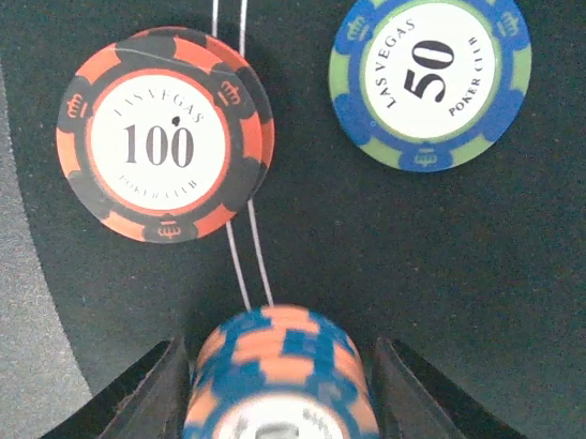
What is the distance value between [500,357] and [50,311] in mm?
110

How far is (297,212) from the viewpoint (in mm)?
93

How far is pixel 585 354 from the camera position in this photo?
0.104 meters

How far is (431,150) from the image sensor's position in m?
0.088

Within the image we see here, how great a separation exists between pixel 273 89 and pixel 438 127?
0.035 m

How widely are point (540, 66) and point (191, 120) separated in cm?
7.1

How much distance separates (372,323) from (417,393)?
0.033 metres

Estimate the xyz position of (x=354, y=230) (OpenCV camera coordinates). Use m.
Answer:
(0.013, 0.002, 0.094)

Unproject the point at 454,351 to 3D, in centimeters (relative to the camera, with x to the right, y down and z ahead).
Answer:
(3.9, 3.2, 10.3)

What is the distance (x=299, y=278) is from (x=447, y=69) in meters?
0.054

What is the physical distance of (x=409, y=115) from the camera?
3.39 inches

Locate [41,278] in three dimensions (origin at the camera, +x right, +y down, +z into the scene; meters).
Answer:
(-0.061, 0.014, 0.097)

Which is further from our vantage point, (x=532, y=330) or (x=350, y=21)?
(x=532, y=330)

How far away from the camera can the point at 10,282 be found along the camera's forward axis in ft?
0.319

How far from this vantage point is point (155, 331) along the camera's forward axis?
99 mm

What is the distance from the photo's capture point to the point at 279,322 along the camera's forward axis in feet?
0.290

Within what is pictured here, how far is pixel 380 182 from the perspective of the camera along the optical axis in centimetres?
9.2

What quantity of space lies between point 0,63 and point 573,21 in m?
0.118

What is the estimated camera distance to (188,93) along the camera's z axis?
0.252ft

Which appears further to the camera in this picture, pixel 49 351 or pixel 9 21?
pixel 49 351
